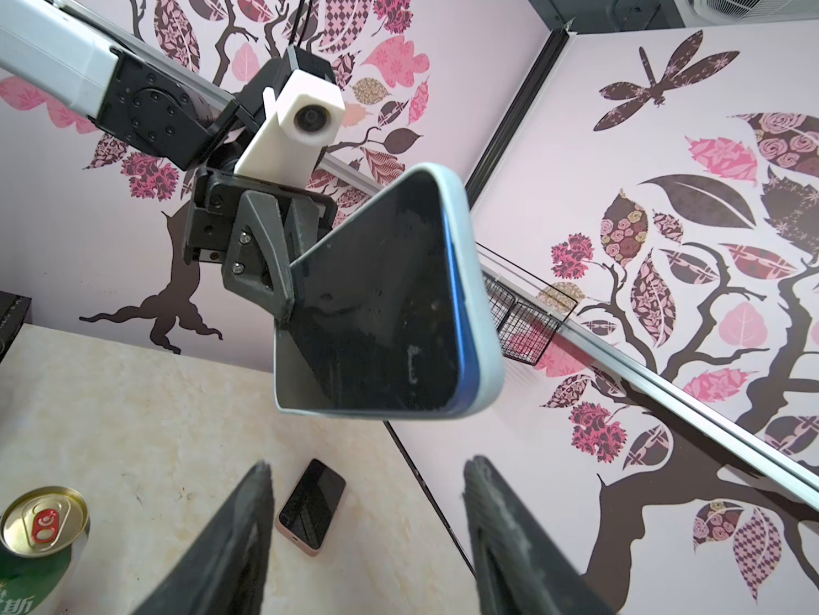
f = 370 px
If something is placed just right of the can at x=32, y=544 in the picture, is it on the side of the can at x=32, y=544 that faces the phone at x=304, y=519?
yes

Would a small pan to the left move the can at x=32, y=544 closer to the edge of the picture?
no

